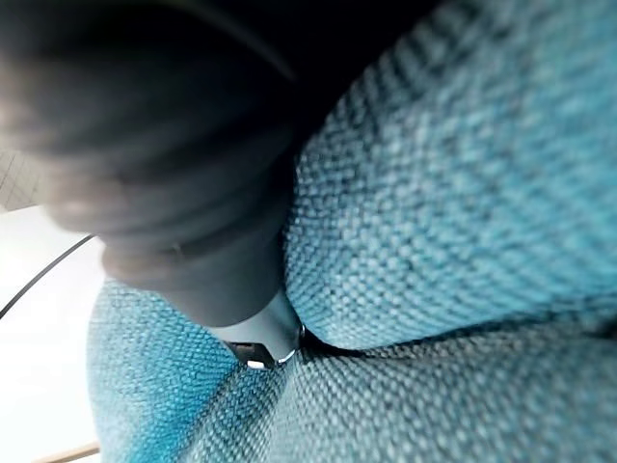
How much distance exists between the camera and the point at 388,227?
0.173 feet

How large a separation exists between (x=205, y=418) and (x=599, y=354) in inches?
3.73

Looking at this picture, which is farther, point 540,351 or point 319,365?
point 319,365

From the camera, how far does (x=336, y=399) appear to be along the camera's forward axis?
0.215 ft

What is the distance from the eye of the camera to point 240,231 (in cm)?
6.3

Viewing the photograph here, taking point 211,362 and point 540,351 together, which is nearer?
point 540,351

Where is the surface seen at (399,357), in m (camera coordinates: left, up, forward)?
(-0.022, -0.025, 0.065)

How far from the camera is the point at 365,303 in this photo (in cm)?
6.4

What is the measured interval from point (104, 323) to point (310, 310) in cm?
6.1

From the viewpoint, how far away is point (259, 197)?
6.2 cm

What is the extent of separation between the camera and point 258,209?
0.063m

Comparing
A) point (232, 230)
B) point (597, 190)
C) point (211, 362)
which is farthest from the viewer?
point (211, 362)

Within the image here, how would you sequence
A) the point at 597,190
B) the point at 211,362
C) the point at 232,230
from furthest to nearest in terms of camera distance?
the point at 211,362 > the point at 232,230 > the point at 597,190

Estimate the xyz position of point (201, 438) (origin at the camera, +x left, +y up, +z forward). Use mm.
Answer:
(30, -59, 88)

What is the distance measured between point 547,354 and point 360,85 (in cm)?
5.1

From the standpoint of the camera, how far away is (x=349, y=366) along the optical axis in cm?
6.8

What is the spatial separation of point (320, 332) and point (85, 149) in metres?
0.061

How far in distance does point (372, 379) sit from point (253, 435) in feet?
0.140

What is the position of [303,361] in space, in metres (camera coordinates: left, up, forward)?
(-0.001, -0.032, 0.080)

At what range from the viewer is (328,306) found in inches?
2.74

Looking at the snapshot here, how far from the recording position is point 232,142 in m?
0.053

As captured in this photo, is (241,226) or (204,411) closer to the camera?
(241,226)
